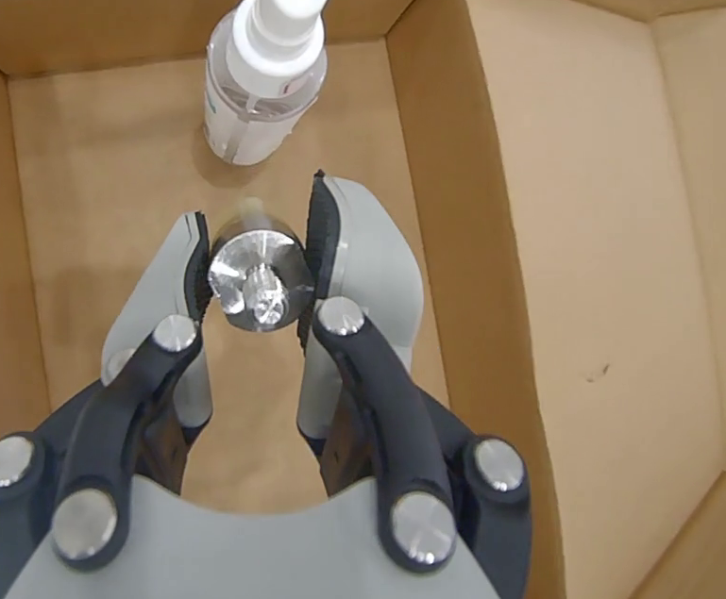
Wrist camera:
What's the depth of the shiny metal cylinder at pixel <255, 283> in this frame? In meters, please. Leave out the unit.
0.107

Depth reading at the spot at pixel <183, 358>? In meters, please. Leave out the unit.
0.083

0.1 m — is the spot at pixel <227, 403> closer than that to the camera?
no

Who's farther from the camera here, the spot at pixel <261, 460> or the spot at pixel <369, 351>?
spot at pixel <261, 460>

